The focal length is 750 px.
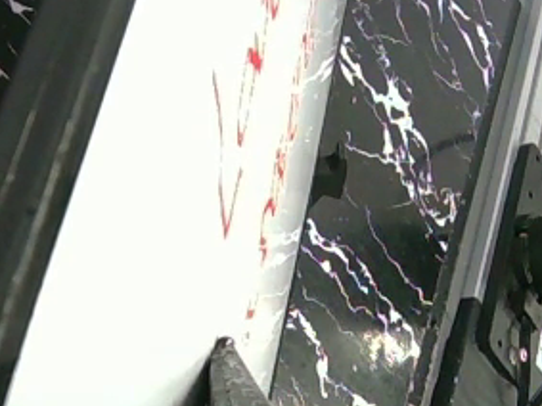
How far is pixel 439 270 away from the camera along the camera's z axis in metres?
0.523

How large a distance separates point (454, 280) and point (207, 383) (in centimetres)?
43.4

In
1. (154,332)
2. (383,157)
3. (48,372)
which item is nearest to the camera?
(48,372)

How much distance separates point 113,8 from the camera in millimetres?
80

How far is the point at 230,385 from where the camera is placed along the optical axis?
11.9 centimetres

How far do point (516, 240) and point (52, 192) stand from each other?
1.825 ft

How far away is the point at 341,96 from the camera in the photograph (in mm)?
468

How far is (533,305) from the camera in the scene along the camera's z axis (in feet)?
1.919

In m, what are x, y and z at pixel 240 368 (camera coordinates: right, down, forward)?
(-0.005, 0.029, 0.131)

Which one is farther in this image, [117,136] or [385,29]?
[385,29]

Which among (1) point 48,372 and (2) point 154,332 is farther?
(2) point 154,332

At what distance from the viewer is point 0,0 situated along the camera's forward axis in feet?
0.957

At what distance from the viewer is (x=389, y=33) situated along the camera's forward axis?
0.527 metres

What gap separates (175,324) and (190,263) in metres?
0.011

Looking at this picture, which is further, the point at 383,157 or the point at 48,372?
the point at 383,157

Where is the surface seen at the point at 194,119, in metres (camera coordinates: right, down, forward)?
(-0.012, -0.012, 0.112)

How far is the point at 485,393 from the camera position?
529 mm

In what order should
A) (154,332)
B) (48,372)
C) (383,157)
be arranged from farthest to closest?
(383,157), (154,332), (48,372)

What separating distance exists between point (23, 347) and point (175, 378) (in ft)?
0.183

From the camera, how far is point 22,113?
7.3cm

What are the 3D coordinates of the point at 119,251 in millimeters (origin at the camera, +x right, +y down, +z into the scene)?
(-18, 6, 87)

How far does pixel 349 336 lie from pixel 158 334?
334 millimetres

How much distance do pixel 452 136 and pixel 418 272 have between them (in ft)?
0.396
